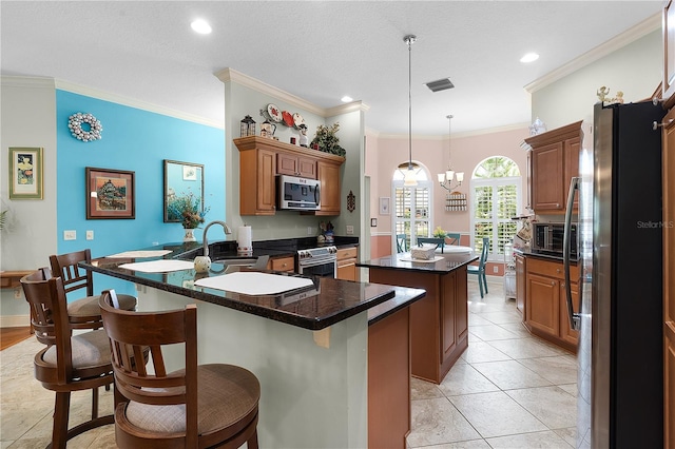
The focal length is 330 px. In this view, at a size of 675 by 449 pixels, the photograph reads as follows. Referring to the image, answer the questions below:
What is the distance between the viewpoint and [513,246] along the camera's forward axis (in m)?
4.98

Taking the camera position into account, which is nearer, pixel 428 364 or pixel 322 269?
pixel 428 364

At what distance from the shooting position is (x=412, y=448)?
1.90 m

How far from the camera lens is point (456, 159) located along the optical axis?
702 cm

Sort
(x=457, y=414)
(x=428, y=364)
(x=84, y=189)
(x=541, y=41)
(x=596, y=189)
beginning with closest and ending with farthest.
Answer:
1. (x=596, y=189)
2. (x=457, y=414)
3. (x=428, y=364)
4. (x=541, y=41)
5. (x=84, y=189)

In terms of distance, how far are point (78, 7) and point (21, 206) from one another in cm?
259

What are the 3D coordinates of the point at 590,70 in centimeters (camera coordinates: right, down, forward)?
(276, -169, 359)

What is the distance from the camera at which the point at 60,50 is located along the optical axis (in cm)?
325

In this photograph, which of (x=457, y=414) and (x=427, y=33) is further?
(x=427, y=33)

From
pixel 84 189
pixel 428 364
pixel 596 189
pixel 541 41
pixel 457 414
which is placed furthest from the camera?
pixel 84 189

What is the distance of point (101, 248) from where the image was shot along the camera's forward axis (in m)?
4.29

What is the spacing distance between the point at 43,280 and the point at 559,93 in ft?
16.8

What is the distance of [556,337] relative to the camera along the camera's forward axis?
333cm

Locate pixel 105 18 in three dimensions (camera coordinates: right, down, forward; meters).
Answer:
(-1.94, -1.73, 2.75)

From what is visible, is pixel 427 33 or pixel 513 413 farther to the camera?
pixel 427 33

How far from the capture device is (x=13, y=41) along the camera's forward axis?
10.2 ft

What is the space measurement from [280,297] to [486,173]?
21.6 feet

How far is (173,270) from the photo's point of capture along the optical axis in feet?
6.12

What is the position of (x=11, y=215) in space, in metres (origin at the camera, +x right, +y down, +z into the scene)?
(-3.86, -0.11, 3.89)

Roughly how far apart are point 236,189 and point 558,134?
3.71m

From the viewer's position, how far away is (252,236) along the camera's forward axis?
168 inches

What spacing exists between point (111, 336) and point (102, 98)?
176 inches

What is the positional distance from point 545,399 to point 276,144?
3631mm
